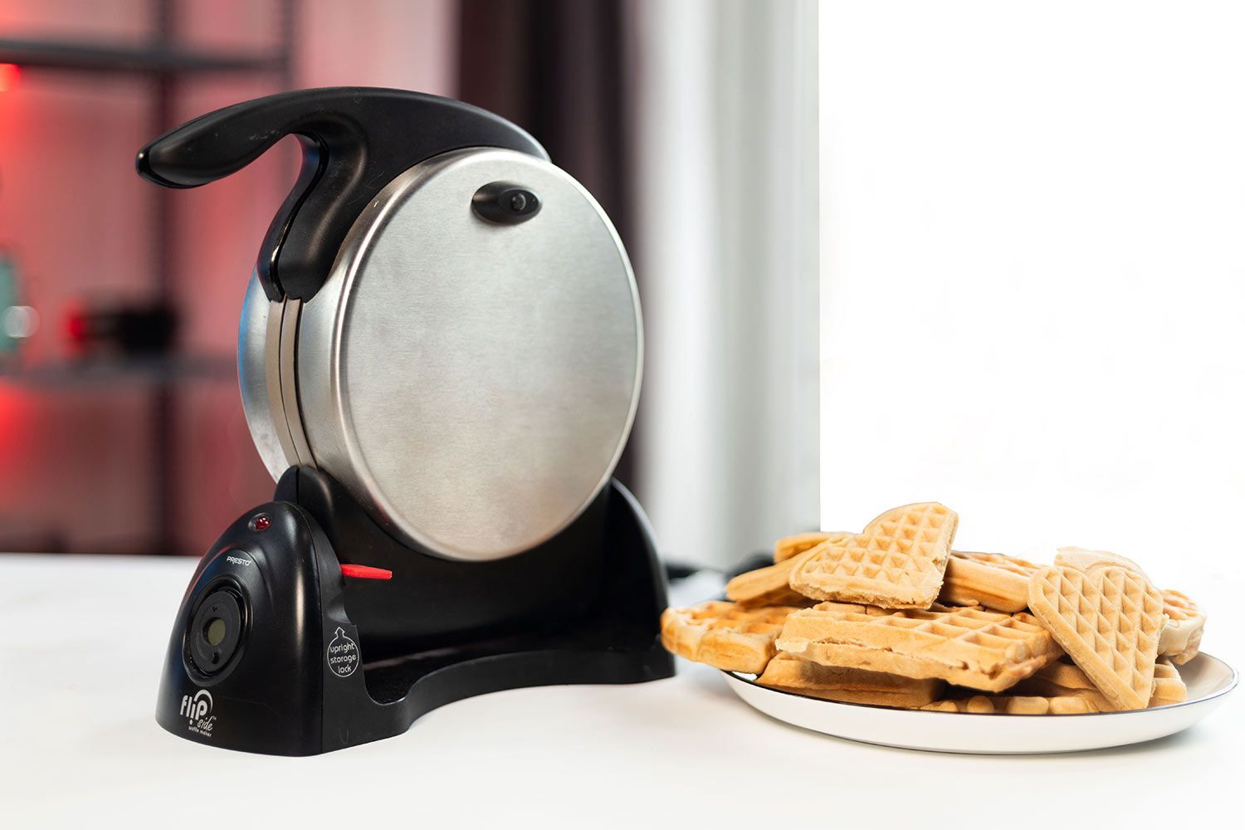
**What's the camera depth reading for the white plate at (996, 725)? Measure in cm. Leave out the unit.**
72.8

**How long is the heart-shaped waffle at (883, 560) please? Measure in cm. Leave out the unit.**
8.6

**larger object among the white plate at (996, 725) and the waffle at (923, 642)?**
white plate

